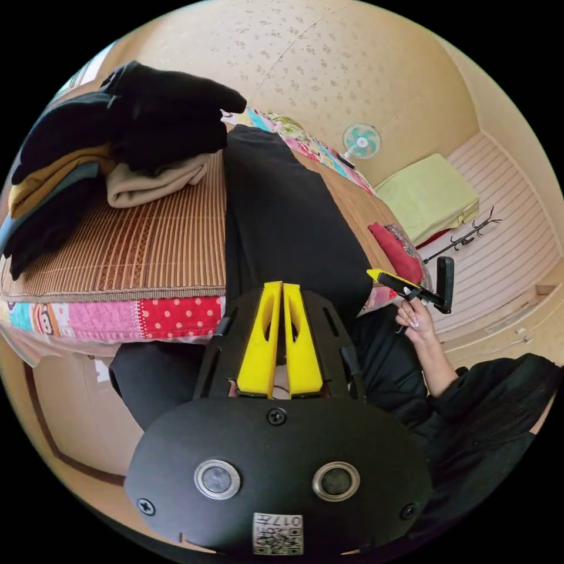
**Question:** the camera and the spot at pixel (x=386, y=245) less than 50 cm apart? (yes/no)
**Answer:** No.

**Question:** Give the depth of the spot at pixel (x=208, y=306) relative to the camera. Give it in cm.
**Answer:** 23.2 cm.

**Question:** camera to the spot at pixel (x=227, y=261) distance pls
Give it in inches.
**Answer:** 10.3 in.

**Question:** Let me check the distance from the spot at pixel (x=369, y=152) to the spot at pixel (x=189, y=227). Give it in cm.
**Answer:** 175.7 cm.

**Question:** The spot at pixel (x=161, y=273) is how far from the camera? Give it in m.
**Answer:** 0.204 m.

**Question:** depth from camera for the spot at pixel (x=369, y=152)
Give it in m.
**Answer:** 1.122 m.

